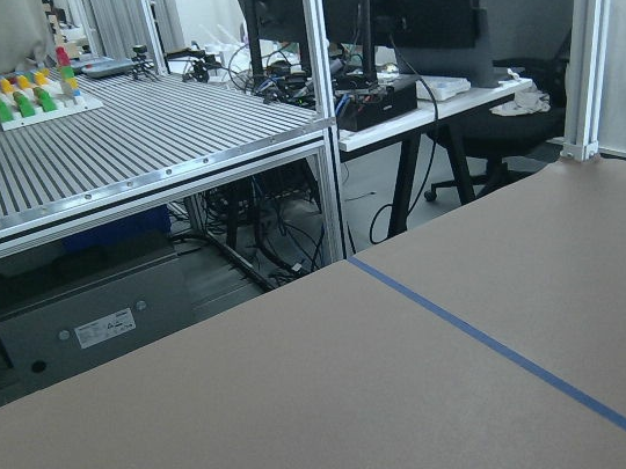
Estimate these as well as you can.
How do point (356, 257) and point (479, 48) compare, which is closer to the camera? point (356, 257)
how much behind point (103, 467) is point (387, 345) about 7.9 cm
How far does the camera sit from point (409, 383)? about 40.6 cm
If I'm looking through this camera, how far away is point (591, 466)? about 32.4 cm
Taking depth into account, what's the distance between point (479, 48) and point (591, 466)? about 137.3 cm
